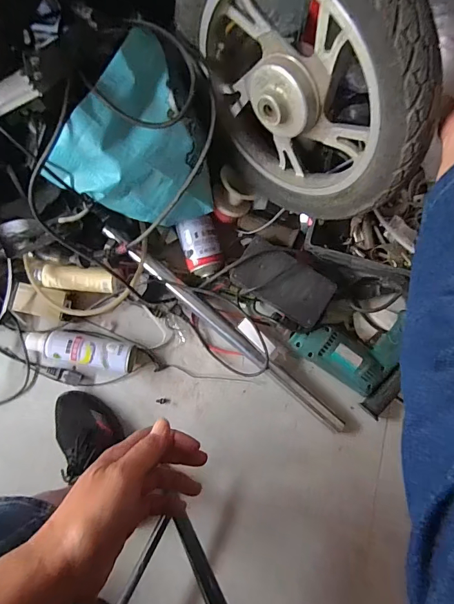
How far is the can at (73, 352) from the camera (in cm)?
68.2
